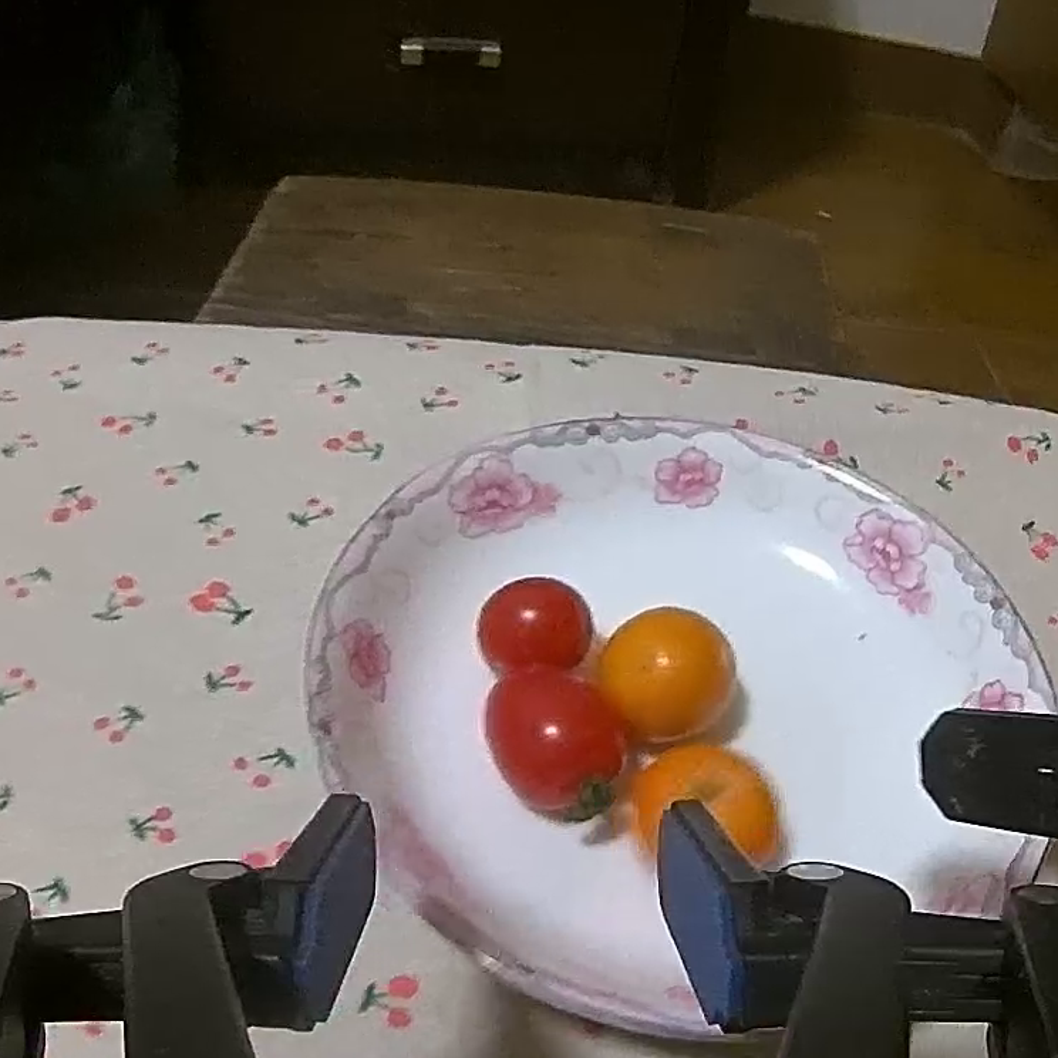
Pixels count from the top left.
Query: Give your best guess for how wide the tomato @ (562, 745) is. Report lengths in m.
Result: approx. 0.034m
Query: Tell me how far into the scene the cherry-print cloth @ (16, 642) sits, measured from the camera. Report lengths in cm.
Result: approx. 27.8cm
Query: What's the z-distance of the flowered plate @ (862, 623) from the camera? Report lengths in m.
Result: approx. 0.295m
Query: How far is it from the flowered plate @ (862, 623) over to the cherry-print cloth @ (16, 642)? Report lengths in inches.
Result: approx. 9.5in
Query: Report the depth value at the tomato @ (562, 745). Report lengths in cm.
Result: approx. 23.7cm
